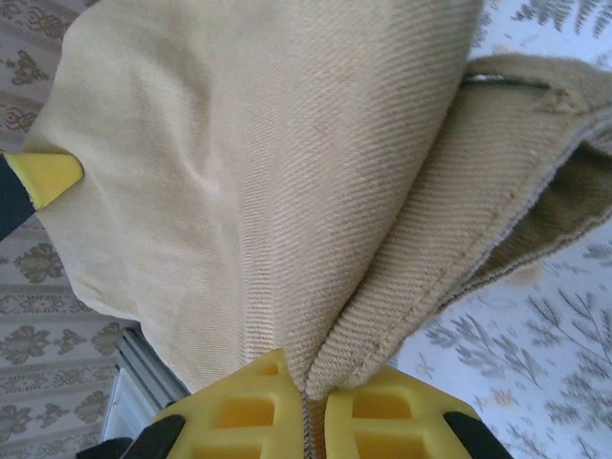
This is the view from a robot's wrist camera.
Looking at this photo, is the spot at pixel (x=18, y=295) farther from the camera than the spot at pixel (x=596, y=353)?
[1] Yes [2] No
1

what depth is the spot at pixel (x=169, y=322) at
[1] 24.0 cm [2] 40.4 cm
1

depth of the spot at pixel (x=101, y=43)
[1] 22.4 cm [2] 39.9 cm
1

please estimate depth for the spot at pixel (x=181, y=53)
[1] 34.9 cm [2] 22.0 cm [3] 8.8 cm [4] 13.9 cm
2

